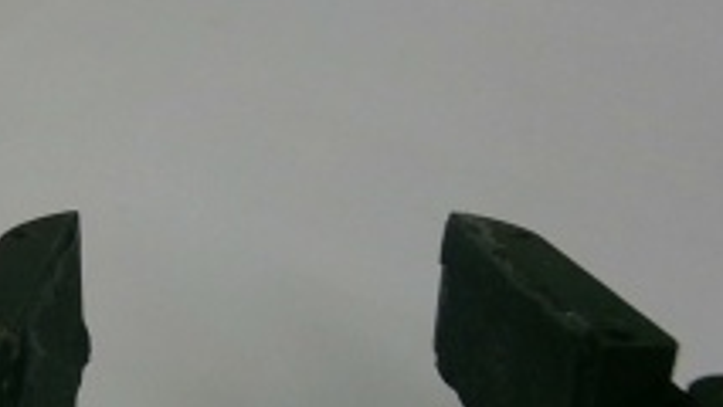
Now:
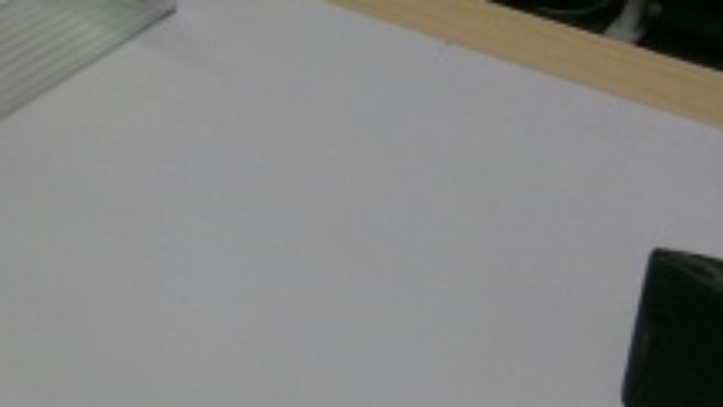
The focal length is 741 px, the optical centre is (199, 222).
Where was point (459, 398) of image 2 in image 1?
hidden
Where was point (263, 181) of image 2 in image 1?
[207, 53]
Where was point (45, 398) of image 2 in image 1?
out of view
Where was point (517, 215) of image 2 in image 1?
[530, 40]
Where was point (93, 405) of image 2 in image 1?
hidden
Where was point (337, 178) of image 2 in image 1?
[299, 34]
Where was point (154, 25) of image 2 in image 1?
out of view
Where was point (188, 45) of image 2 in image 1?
out of view
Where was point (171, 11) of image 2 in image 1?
out of view
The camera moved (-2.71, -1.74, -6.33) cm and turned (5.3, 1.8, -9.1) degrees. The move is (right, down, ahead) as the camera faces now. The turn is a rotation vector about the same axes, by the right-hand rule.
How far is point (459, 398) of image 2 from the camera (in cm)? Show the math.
In image 1: hidden, so can't triangulate
Estimated depth ~ 25.8 cm
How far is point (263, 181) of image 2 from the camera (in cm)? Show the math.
In image 1: (207, 53)
Lens distortion: small
With the camera's turn undone = (207, 53) rotated by (-5.3, -1.8, 9.1) degrees = (205, 125)
Shift in x = 205 - 263 = -58 px
Pixels from centre = 205 - 199 = 6 px
Depth = (focal length * move right - pixels from centre * move ahead) / shift = (741 * (-2.71) - 6 * (-6.33)) / (-58) = (-2008.11 - (-37.98)) / (-58) = -1970.13 / (-58) = 34.0 cm
